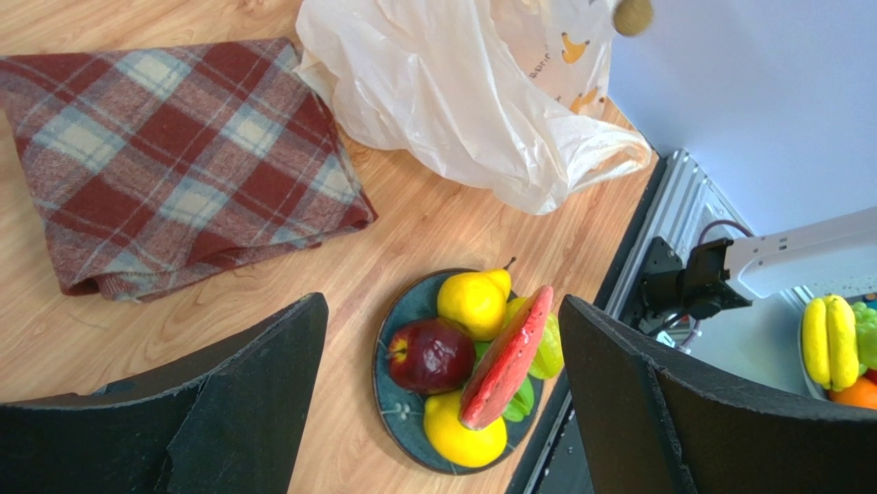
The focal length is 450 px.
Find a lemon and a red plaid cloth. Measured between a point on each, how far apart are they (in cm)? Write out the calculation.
Lemon: pixel (470, 448), depth ~ 41.5 cm
Red plaid cloth: pixel (193, 180), depth ~ 38.3 cm
Offset across the image ~ 34.4 cm
Depth offset = 41.5 - 38.3 = 3.2 cm
Total distance = sqrt(offset across the image**2 + depth offset**2) = sqrt(34.4**2 + 3.2**2) = 34.5 cm
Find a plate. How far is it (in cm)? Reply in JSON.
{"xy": [400, 403], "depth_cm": 44.0}
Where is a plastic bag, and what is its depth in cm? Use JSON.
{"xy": [412, 62], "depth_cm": 37.7}
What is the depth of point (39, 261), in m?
0.34
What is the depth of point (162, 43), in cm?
41.7
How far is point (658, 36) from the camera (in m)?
0.69
